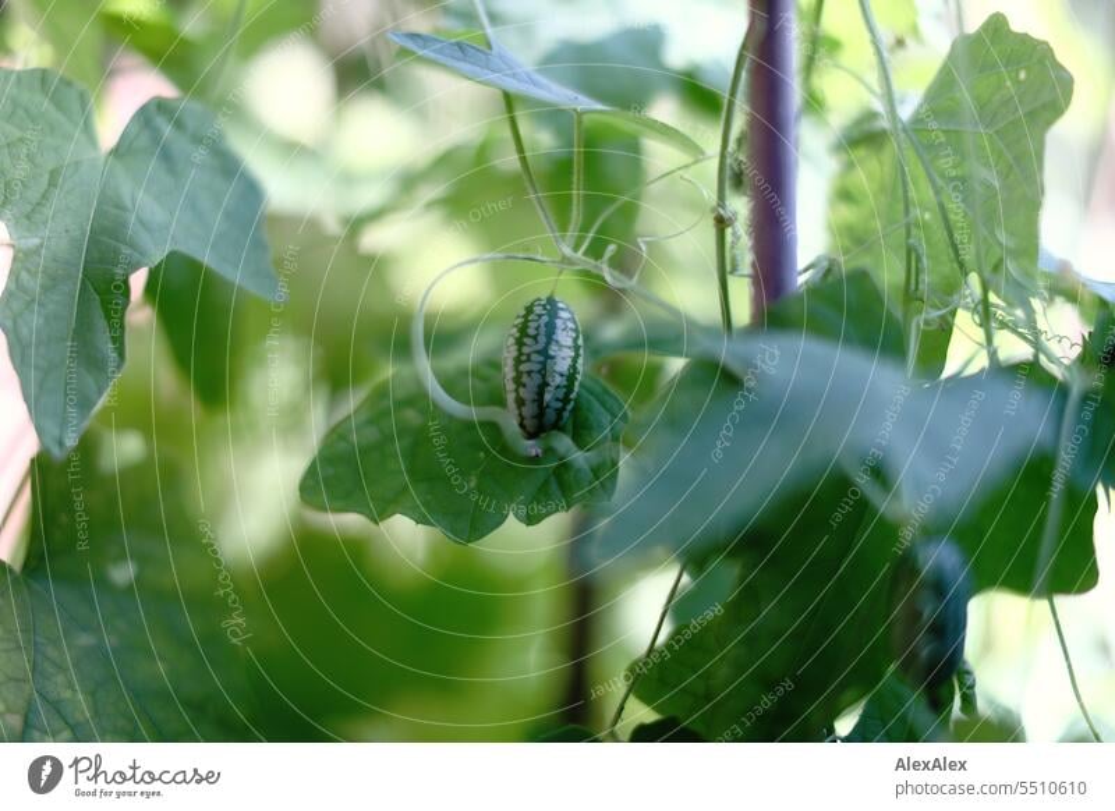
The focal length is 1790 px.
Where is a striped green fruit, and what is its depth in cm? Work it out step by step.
Pixel: (542, 365)
Endpoints: (535, 436), (549, 296)
Size in the image = sqrt((549 - 535)^2 + (436 - 296)^2) = 141 px
Real size ≈ 2.6 cm
Depth = focal length * real size / size in the image = 1790 * 2.6 / 141 = 33.0 cm
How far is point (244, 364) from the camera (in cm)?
33.5
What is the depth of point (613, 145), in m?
0.348
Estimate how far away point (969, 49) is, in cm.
36.1
